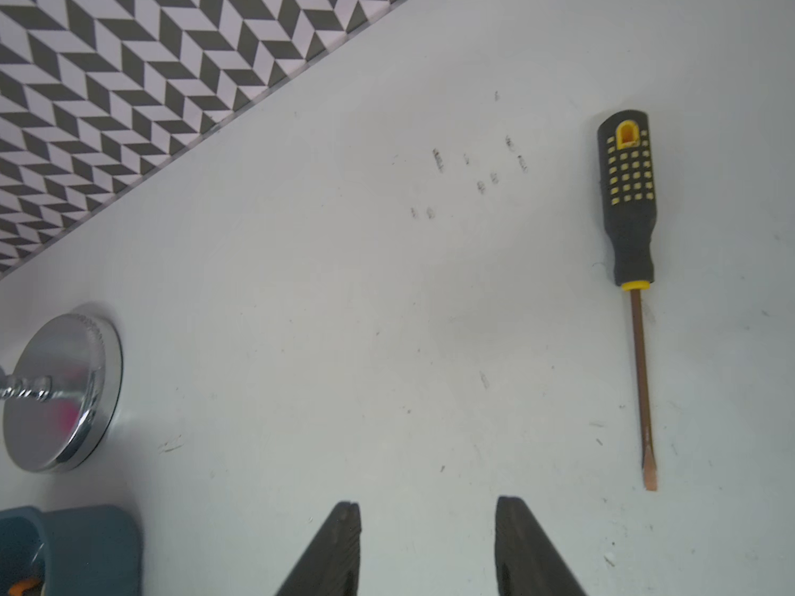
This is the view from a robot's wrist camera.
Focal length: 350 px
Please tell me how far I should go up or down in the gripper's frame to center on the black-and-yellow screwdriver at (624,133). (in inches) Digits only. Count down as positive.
-3.2

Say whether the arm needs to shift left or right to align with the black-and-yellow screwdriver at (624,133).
right

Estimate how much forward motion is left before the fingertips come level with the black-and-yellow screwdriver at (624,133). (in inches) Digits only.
6.2

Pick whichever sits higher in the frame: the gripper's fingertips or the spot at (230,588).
the gripper's fingertips

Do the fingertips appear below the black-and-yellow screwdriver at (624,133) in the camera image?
yes

